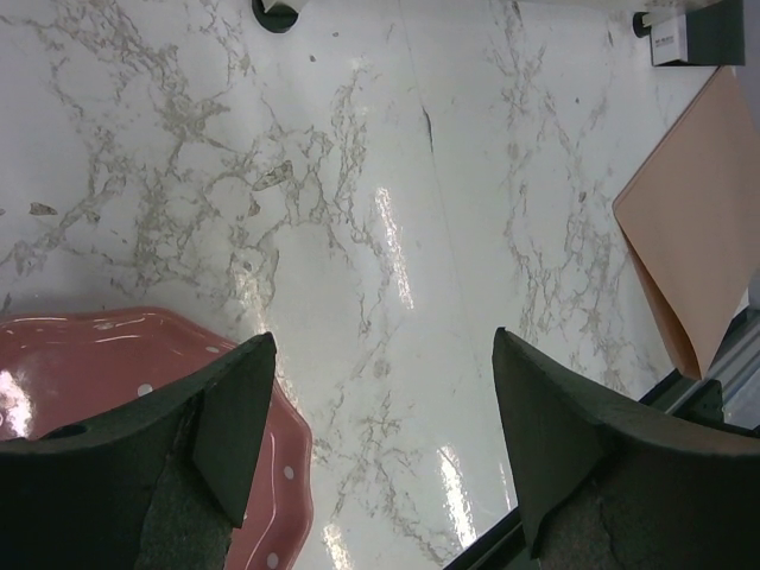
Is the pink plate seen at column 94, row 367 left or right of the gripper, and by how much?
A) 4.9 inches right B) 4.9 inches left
B
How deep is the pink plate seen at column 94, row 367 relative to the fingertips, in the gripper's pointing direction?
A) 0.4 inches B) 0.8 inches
B
